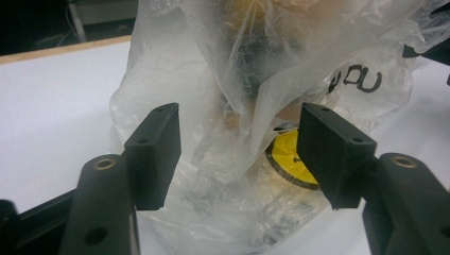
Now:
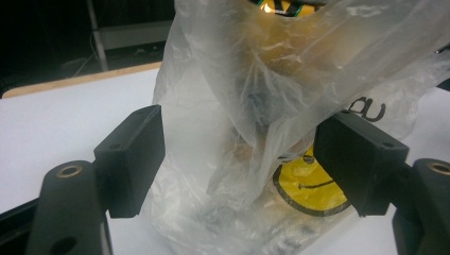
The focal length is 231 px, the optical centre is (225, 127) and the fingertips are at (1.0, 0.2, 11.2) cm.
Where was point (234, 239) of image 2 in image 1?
[225, 216]
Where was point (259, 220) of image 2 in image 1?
[253, 195]
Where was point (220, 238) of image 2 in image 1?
[210, 216]
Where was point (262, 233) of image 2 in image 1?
[257, 209]
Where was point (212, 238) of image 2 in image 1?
[201, 216]
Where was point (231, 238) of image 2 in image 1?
[223, 215]
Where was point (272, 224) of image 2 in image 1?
[267, 200]
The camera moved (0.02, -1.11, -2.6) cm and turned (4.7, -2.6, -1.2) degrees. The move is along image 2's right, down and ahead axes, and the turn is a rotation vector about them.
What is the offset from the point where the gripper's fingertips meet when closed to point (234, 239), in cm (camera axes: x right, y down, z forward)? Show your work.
In image 1: (225, 216)
Lens distortion: small
Corrected for the turn = (225, 216) rotated by (-4.7, 2.6, 1.2) degrees = (234, 239)
Parallax in x = 234 - 234 = 0 px, too small to triangulate
Estimated depth ≈ 21.1 cm
Right of the camera = (x - centre x) * depth / focal length = (234 - 225) * 21.1 / 231 = 0.8 cm
Down from the camera = (y - centre y) * depth / focal length = (239 - 127) * 21.1 / 231 = 10.2 cm
From the fingertips = (right, down, depth) - fingertips = (0.8, 10.2, 21.1) - (1.0, 0.2, 11.2) = (-0.2, 10.0, 9.9) cm
Between the fingers? no
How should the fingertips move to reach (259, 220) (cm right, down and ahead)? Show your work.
In image 1: (253, 195)
Lens distortion: small
Corrected for the turn = (253, 195) rotated by (-4.7, 2.6, 1.2) degrees = (263, 217)
Parallax in x = 263 - 259 = 4 px, too small to triangulate
Estimated depth ≈ 22.4 cm
Right of the camera = (x - centre x) * depth / focal length = (259 - 225) * 22.4 / 231 = 3.3 cm
Down from the camera = (y - centre y) * depth / focal length = (220 - 127) * 22.4 / 231 = 9.0 cm
From the fingertips = (right, down, depth) - fingertips = (3.3, 9.0, 22.4) - (1.0, 0.2, 11.2) = (2.3, 8.8, 11.2) cm
Between the fingers? no
